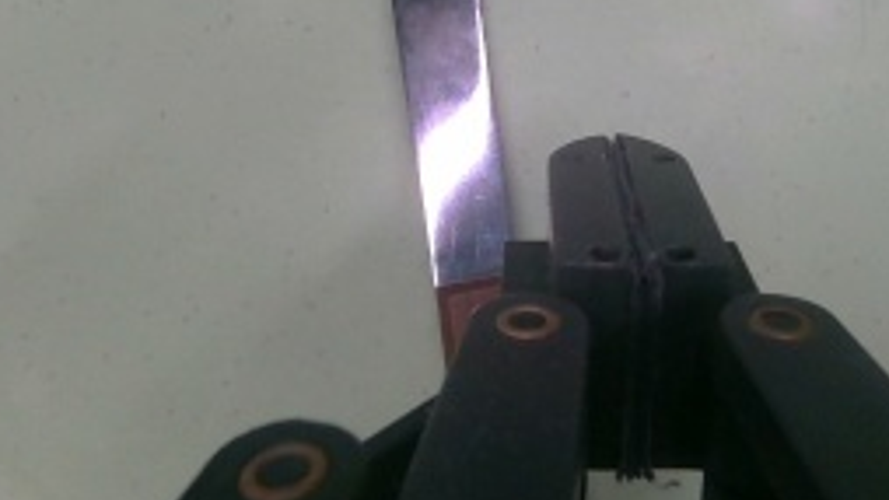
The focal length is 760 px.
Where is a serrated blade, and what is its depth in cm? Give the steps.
Pixel: (446, 71)
Endpoints: (399, 59), (486, 47)
Span in the image = sqrt((486 - 399)**2 + (59 - 47)**2) = 88 px
Actual span ~ 1.5 cm
Depth = focal length * actual span / span in the image = 760 * 1.5 / 88 = 13.0 cm
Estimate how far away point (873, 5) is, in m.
0.138
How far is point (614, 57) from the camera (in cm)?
13.3
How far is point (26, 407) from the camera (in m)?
0.112
